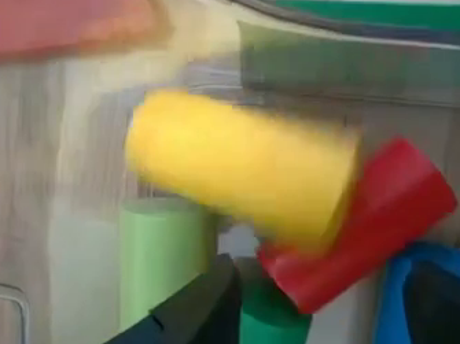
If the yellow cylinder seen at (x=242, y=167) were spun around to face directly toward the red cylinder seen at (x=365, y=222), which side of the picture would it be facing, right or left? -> right
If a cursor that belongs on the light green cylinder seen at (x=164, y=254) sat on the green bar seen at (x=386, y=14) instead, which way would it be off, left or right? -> right
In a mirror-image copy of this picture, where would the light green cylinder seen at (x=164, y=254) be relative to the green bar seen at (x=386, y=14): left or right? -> right
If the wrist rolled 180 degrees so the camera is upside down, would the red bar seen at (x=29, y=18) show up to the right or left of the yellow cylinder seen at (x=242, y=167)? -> right
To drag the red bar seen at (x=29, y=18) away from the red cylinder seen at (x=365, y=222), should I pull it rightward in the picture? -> no
